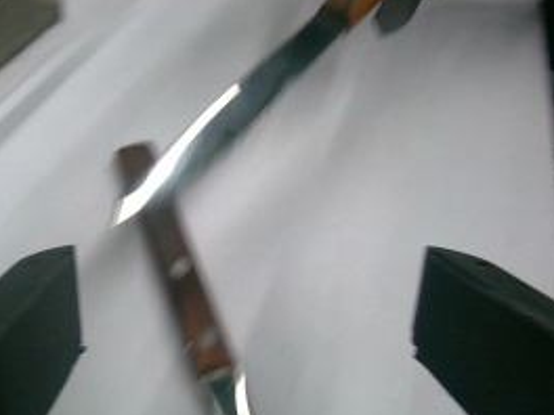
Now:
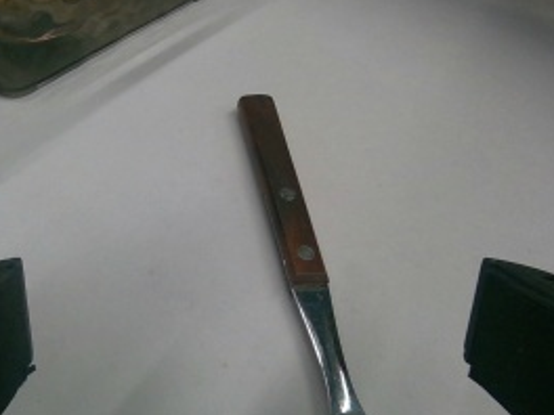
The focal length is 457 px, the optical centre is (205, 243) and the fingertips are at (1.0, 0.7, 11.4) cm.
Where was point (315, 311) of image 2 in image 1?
[226, 401]
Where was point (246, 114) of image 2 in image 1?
[125, 168]
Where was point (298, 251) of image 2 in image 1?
[201, 336]
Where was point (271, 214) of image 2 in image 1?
[169, 292]
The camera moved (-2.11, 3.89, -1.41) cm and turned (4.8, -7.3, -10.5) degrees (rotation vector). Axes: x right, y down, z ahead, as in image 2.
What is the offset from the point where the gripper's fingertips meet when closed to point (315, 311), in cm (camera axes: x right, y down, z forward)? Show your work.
Same point in image 1: (226, 401)
Lens distortion: small
With the camera's turn undone = (226, 401) rotated by (-4.8, 7.3, 10.5) degrees = (252, 454)
Shift in y = 454 − 311 = 143 px
Pixels from centre = 454 − 243 = 211 px
Depth = (focal length × move down − pixels from centre × move ahead) / shift = (457 × 3.89 − 211 × (-1.41)) / 143 = (1777.73 − (-297.51)) / 143 = 2075.24 / 143 = 14.5 cm
Right of the camera = (x − centre x) × depth / focal length = (315 − 205) × 14.5 / 457 = 3.5 cm
Down from the camera = (y − centre y) × depth / focal length = (311 − 243) × 14.5 / 457 = 2.2 cm
Offset = (right, down, depth) − fingertips = (3.5, 2.2, 14.5) − (1.0, 0.7, 11.4) = (2.5, 1.5, 3.1) cm
If I closed now, would that point be between the fingertips? no
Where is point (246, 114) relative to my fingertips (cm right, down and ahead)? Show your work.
Same point in image 1: (125, 168)
Lens distortion: small
With the camera's turn undone = (125, 168) rotated by (-4.8, 7.3, 10.5) degrees = (195, 200)
Shift in y = 200 − 114 = 86 px
Pixels from centre = 200 − 243 = -43 px
Depth = (focal length × move down − pixels from centre × move ahead) / shift = (457 × 3.89 − (-43) × (-1.41)) / 86 = (1777.73 − 60.63) / 86 = 1717.1 / 86 = 20.0 cm
Right of the camera = (x − centre x) × depth / focal length = (246 − 205) × 20.0 / 457 = 1.8 cm
Down from the camera = (y − centre y) × depth / focal length = (114 − 243) × 20.0 / 457 = -5.6 cm
Offset = (right, down, depth) − fingertips = (1.8, -5.6, 20.0) − (1.0, 0.7, 11.4) = (0.8, -6.3, 8.6) cm
If I closed now, would that point be between the fingertips? no
